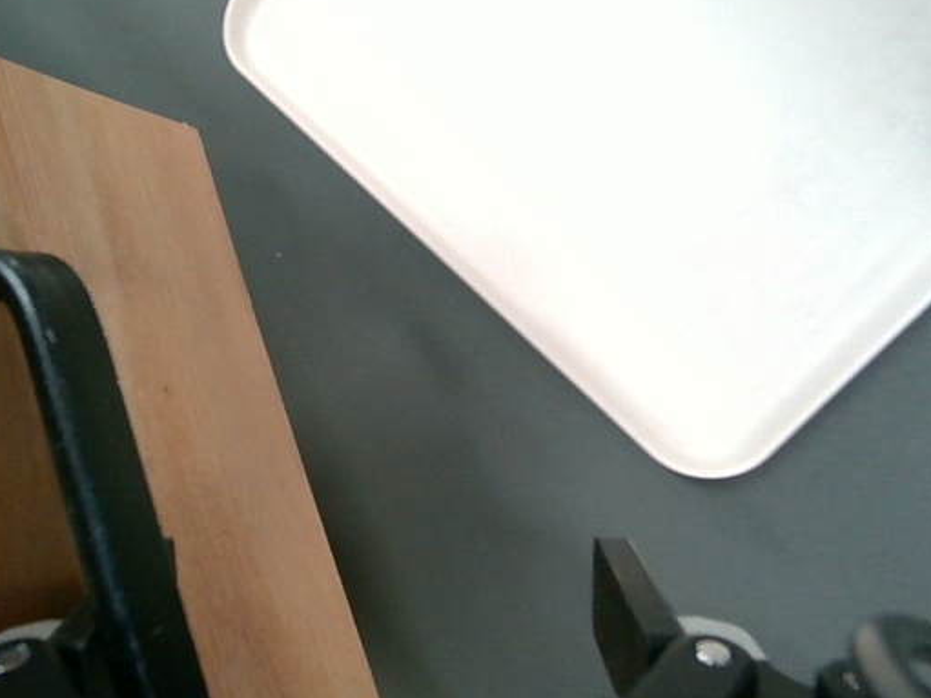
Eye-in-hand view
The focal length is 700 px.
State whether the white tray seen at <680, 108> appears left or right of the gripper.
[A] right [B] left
A
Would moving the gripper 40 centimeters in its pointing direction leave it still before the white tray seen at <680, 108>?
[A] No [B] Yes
A
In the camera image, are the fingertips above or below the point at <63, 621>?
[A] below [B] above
B
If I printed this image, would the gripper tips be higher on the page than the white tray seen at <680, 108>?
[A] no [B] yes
A
